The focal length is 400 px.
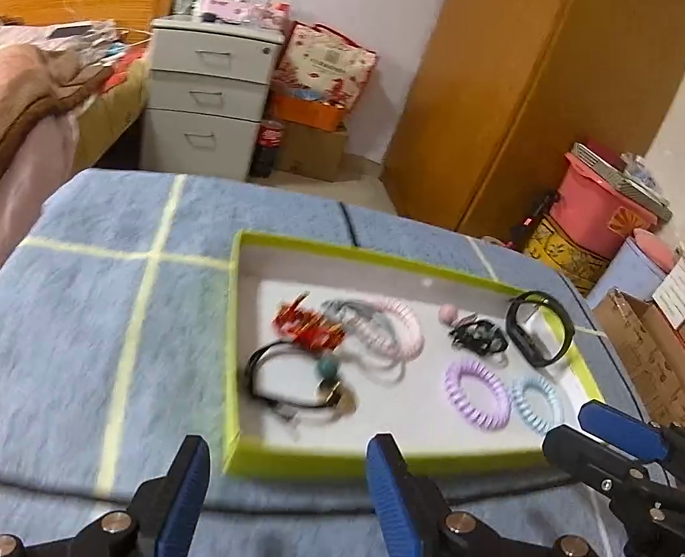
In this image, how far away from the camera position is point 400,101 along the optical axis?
5.606 ft

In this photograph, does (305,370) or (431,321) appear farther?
(431,321)

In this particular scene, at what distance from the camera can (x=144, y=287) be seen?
0.23 meters

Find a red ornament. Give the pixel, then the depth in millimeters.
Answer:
(306,326), 235 millimeters

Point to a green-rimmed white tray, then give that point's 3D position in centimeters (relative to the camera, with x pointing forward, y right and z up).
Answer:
(355, 461), at (15.9, 0.7, -7.7)

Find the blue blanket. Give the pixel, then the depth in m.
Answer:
(51, 336), 0.175 m

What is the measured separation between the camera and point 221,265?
0.876 ft

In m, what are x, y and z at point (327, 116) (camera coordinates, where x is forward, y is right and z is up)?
(1.502, -0.044, 0.643)

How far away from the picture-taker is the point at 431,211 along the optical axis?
136.0 centimetres

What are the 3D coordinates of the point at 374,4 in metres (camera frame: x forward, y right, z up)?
(1.415, 0.178, 1.161)

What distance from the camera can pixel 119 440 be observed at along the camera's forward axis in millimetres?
150

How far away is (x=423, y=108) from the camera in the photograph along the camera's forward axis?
1.51 metres

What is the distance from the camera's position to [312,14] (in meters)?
1.41

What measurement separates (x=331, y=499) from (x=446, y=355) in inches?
5.63

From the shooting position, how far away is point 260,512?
0.15m

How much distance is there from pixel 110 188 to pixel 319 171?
4.605ft

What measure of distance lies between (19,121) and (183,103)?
748 millimetres

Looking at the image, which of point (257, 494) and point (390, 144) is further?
point (390, 144)

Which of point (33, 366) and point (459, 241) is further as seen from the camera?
point (459, 241)

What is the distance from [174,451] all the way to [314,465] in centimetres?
6.4

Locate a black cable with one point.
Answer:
(30,487)
